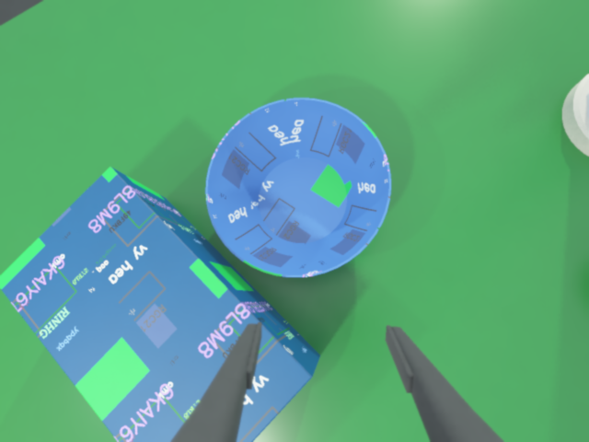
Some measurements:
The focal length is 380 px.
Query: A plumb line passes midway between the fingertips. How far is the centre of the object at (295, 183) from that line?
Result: ~107 millimetres
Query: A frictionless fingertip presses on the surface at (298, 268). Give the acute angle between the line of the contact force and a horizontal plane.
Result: ~29°
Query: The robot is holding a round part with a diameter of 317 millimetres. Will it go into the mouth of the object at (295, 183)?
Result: no
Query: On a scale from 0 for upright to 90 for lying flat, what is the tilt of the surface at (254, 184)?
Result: ~37°
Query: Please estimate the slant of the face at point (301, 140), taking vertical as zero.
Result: ~36°
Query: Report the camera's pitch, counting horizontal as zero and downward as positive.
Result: ~76°
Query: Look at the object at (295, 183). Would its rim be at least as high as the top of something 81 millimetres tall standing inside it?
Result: no
